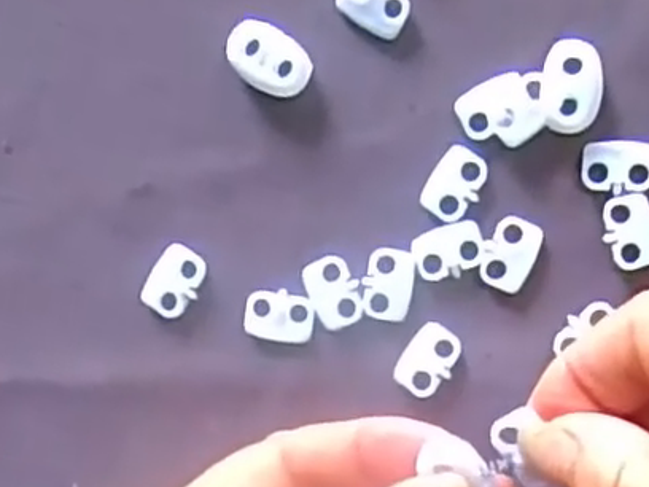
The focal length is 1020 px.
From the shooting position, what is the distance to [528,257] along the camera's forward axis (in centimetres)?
25.8

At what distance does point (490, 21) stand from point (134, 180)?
10.3 cm

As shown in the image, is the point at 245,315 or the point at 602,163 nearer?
the point at 602,163

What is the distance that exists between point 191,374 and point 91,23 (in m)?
0.096

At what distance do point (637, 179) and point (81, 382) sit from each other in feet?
0.523

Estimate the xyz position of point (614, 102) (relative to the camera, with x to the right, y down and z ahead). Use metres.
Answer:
(0.073, -0.036, 0.253)

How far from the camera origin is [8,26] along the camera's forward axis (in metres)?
0.296

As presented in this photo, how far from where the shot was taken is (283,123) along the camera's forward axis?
276 mm

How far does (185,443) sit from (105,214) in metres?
0.065

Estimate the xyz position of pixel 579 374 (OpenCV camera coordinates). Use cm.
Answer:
(5.3, 2.7, 20.6)

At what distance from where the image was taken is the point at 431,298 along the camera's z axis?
0.872 feet

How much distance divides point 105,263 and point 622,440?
0.509ft

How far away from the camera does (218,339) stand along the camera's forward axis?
0.283 m

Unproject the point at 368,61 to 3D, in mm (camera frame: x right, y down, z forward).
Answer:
(12, -47, 270)

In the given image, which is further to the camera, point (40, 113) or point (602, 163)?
point (40, 113)

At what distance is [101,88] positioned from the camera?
28.8cm

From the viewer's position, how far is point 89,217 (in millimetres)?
291

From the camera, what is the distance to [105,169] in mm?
289

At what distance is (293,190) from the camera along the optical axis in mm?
276

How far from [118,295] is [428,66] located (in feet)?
0.340

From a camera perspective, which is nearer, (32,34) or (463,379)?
(463,379)
